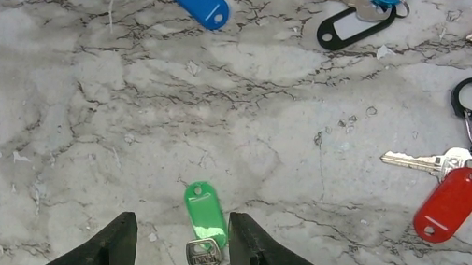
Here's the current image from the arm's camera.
(1) Determine which of the red key at (462,190) and the green plastic tag is closer to the gripper's fingertips and name it.
Solution: green plastic tag
(2) To place the red key at (462,190) at the plain silver metal key at (204,254), which direction across the image would it travel, left or right?
Solution: left
(3) Would the gripper fingertips overshoot the plain silver metal key at (204,254) given a forward move of 0.67 inches? (Y/N)
Solution: N
(4) Down or up in the picture: which way must the plain silver metal key at (204,254) go to end up at the red key at (462,190)?
Solution: up
